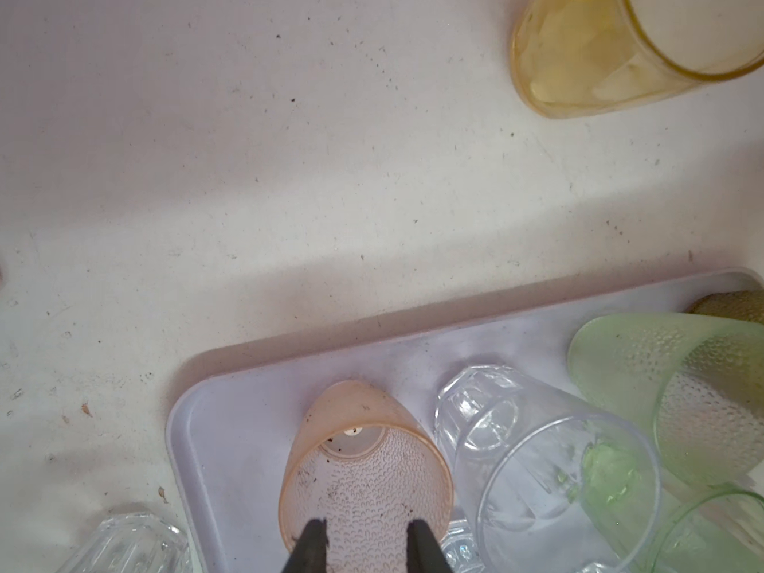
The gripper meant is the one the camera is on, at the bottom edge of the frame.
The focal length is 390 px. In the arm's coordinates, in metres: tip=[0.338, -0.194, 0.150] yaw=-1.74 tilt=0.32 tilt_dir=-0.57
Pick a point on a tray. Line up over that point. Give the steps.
Tray: pixel (234, 420)
Spot straight below the gripper: (332, 378)
Offset right in the picture ≈ -0.057 m
Offset up in the picture ≈ -0.021 m
Picture right, in the arm's axes = (cos(yaw), sin(yaw)) = (cos(-1.74), sin(-1.74)) = (-0.168, -0.986)
Picture up, in the arm's axes = (-sin(yaw), cos(yaw)) = (0.986, -0.168)
Move = offset right × picture right + offset up × picture up = -0.057 × (-0.168, -0.986) + (-0.021) × (0.986, -0.168) = (-0.011, 0.060) m
New position = tip + move = (0.338, -0.194) + (-0.011, 0.060) = (0.327, -0.134) m
Length of the move = √((-0.011)² + 0.060²) = 0.061 m
Lined up already (within 0.02 m)? 0.061 ≥ 0.02, so no
